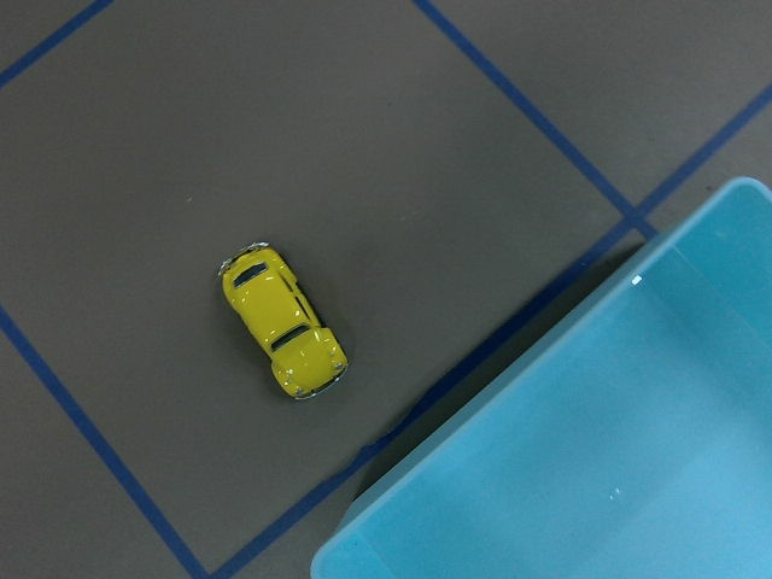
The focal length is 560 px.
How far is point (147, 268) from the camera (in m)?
0.376
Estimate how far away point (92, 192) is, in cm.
38.1
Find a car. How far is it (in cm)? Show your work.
Location: (261, 288)
Opposite edges: (237, 253), (325, 389)
Size in the image = sqrt((325 - 237)^2 + (389 - 253)^2) = 162 px
True size ≈ 10.8 cm
Distance from the camera = focal length * true size / size in the image = 560 * 10.8 / 162 = 37.3 cm
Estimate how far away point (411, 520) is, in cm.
36.2
